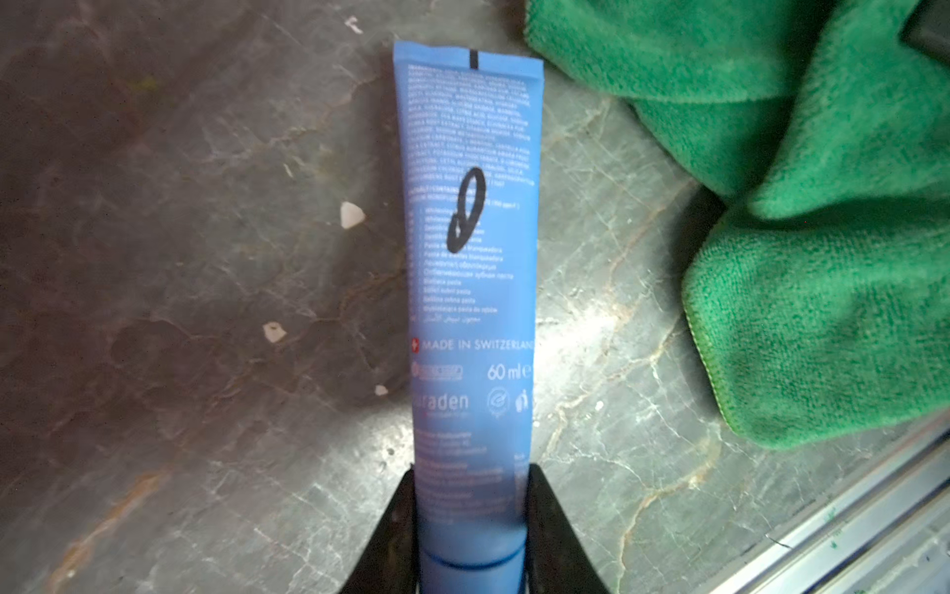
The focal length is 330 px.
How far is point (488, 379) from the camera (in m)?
0.083
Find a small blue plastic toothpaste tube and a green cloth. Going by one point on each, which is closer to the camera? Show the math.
Small blue plastic toothpaste tube: at (466, 93), depth ≈ 9.5 cm
Green cloth: at (783, 93), depth ≈ 12.0 cm
Depths: 9.5 < 12.0
Closer to the camera: small blue plastic toothpaste tube
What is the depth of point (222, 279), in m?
0.116
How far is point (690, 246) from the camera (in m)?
0.149
